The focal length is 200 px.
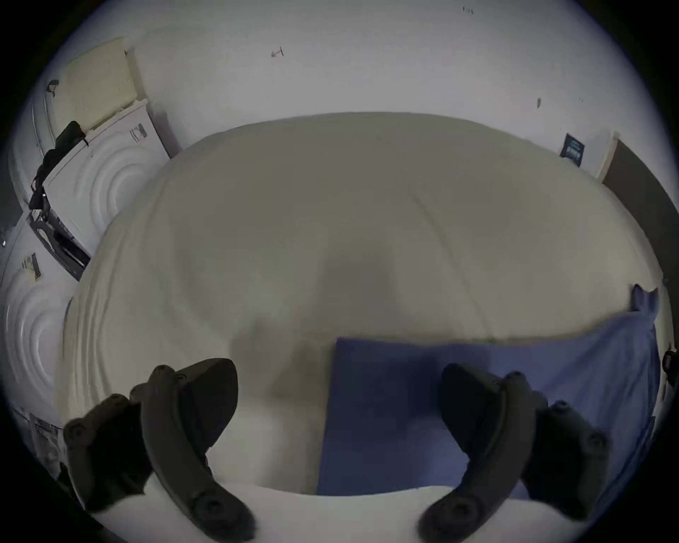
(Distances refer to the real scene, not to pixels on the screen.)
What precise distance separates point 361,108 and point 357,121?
241mm

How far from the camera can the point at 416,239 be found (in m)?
0.152

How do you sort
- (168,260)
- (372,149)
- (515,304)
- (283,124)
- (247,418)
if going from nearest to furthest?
(247,418), (515,304), (168,260), (372,149), (283,124)

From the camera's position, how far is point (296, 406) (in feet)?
0.304

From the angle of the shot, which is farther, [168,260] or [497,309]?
[168,260]

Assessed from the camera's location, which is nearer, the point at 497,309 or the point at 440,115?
the point at 497,309

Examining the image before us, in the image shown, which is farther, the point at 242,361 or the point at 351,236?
the point at 351,236

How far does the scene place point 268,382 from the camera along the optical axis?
0.332ft

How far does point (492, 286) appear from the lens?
0.395 feet

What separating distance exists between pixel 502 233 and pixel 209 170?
0.480 meters

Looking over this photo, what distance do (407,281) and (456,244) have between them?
5.9 centimetres

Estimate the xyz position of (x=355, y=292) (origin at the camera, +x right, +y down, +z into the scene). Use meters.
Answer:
(0.010, 0.013, 0.130)

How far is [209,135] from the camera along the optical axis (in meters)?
0.627

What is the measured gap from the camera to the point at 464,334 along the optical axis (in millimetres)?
105

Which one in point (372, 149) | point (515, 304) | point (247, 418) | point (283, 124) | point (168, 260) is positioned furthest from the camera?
point (283, 124)

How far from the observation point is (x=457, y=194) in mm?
186

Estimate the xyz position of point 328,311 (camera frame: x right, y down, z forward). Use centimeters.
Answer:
(-0.7, 2.5, 12.4)

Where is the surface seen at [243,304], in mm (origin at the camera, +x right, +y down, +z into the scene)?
(-69, 23, 133)

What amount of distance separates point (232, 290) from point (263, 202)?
112mm

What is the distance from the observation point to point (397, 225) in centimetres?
16.3

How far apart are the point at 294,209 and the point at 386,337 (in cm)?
14.7

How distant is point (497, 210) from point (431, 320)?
0.531 ft

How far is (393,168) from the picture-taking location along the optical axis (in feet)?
0.737
